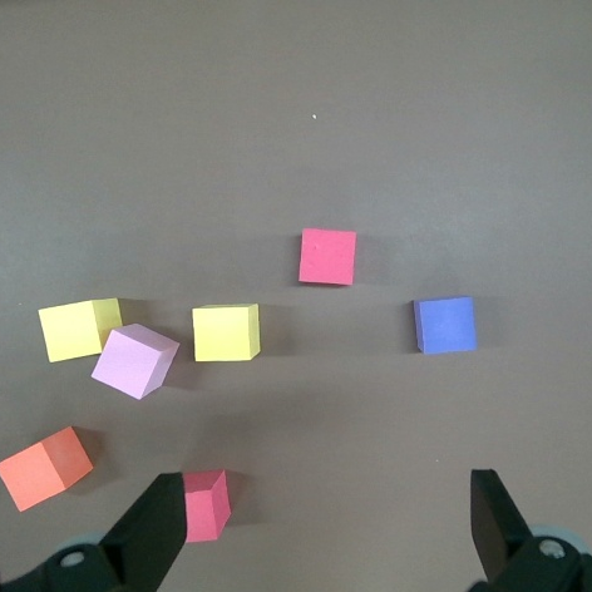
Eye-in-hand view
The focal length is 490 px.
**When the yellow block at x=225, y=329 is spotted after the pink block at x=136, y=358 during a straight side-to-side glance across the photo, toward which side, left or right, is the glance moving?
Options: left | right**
right

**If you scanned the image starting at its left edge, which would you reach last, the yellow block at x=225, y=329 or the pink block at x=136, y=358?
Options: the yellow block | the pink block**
the yellow block

